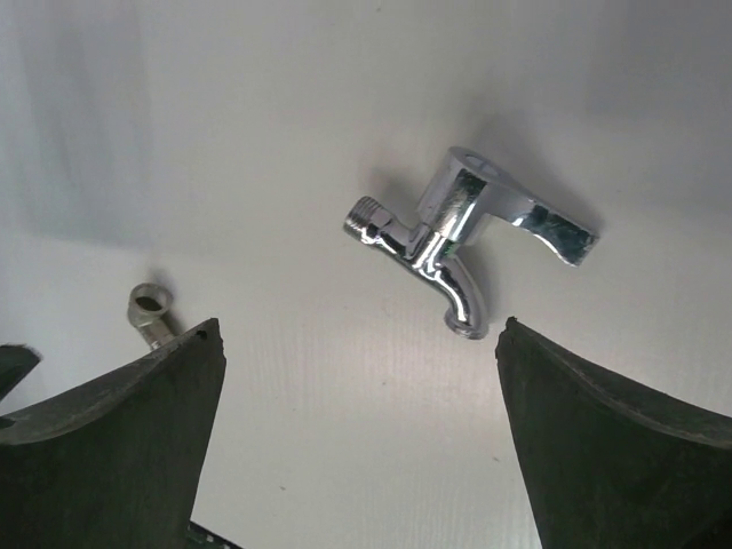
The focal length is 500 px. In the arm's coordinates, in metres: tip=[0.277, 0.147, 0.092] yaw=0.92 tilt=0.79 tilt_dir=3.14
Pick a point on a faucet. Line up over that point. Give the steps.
Faucet: at (471, 193)
Spot straight below the gripper: (448, 275)
Error right in the image ≈ 0.010 m
Error up in the image ≈ 0.035 m
Image right, in the arm's axes = (cos(yaw), sin(yaw)) = (cos(0.92), sin(0.92)) = (0.606, 0.796)
Image up, in the arm's axes = (-sin(yaw), cos(yaw)) = (-0.796, 0.606)
Move = error right * image right + error up * image up = 0.010 * (0.606, 0.796) + 0.035 * (-0.796, 0.606) = (-0.022, 0.029) m
New position = tip + move = (0.277, 0.147) + (-0.022, 0.029) = (0.255, 0.176) m
Distance to move = sqrt((-0.022)^2 + 0.029^2) = 0.036 m
Lined up before moving (within 0.02 m)? 0.036 >= 0.02, so no
